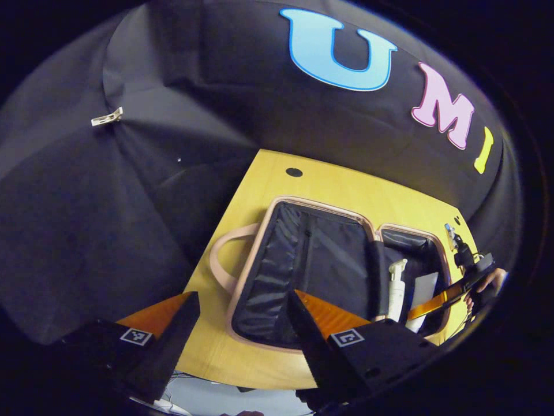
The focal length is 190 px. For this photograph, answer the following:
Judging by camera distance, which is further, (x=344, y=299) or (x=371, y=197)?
(x=371, y=197)

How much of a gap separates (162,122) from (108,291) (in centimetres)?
59.8

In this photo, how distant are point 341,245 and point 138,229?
21.74 inches

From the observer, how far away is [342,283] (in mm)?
284

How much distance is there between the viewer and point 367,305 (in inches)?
9.90

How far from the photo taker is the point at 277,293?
0.836 feet

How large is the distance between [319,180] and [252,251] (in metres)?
0.385

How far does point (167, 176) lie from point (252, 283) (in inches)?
19.31

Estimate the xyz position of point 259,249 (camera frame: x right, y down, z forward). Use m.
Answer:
(-0.027, 0.077, 0.296)

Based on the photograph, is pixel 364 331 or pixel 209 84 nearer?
pixel 364 331

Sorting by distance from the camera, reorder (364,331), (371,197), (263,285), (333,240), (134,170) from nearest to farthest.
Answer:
(364,331)
(263,285)
(333,240)
(134,170)
(371,197)

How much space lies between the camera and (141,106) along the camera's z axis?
1.152ft

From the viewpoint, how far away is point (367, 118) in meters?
0.452

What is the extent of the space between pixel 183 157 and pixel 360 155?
607 mm

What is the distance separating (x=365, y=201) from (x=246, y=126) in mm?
474

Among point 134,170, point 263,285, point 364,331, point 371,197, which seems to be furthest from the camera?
point 371,197

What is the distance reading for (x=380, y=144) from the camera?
1.716 ft

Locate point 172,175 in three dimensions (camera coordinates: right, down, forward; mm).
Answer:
(-343, -125, 547)

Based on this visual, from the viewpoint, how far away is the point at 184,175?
582 millimetres

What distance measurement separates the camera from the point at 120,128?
336mm

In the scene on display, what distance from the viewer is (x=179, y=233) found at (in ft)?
2.000

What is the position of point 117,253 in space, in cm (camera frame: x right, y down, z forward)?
(-45.3, 15.1, 37.7)

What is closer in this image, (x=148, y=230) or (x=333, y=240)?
(x=333, y=240)
